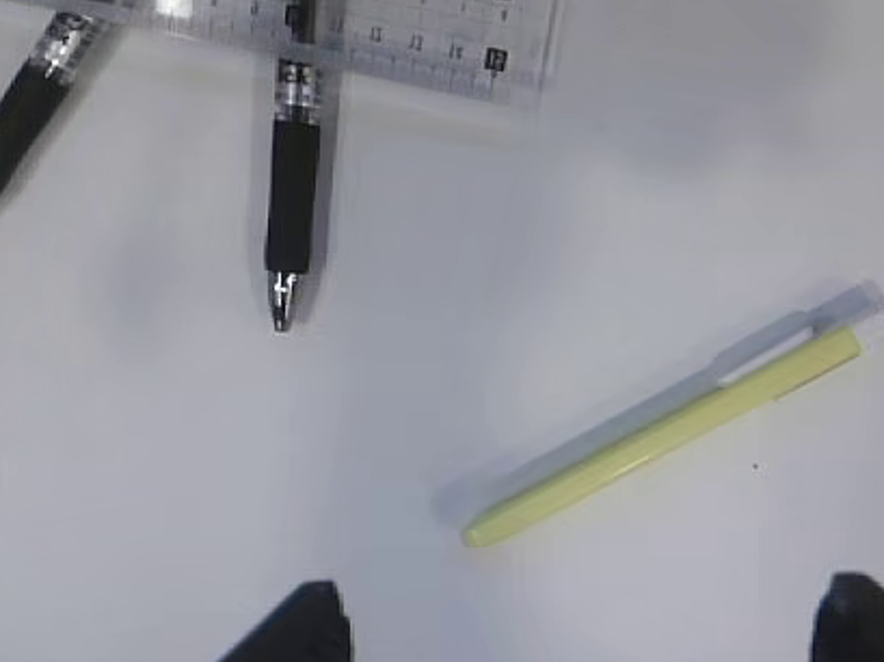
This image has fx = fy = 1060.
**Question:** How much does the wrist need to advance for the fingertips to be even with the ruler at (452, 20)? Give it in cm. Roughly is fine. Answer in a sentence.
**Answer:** Along the tool axis, the ruler at (452, 20) sits beyond the tool tip by 18 cm.

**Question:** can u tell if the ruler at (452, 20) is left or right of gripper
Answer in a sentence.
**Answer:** Relative to the gripper, the ruler at (452, 20) is on the left.

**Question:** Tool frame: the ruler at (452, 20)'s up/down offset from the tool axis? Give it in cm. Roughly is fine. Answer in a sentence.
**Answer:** For the arm to point straight at the ruler at (452, 20), its up/down shift in the gripper's own frame is 5 cm up.

